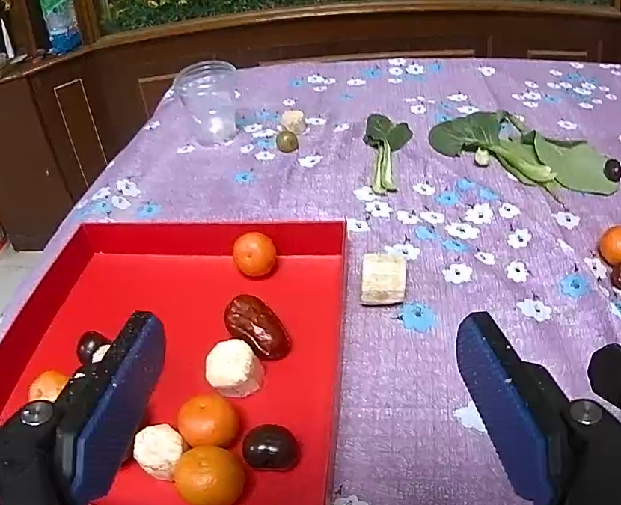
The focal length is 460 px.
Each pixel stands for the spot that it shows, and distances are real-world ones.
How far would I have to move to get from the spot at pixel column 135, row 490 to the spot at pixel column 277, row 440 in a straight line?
~3.5in
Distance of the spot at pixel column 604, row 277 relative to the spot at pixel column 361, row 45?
~45.5in
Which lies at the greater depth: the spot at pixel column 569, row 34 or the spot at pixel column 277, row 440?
the spot at pixel column 569, row 34
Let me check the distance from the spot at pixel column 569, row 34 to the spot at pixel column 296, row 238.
~53.7in
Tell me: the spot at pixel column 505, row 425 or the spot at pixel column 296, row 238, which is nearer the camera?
the spot at pixel column 505, row 425
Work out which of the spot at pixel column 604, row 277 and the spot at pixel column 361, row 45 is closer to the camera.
the spot at pixel column 604, row 277
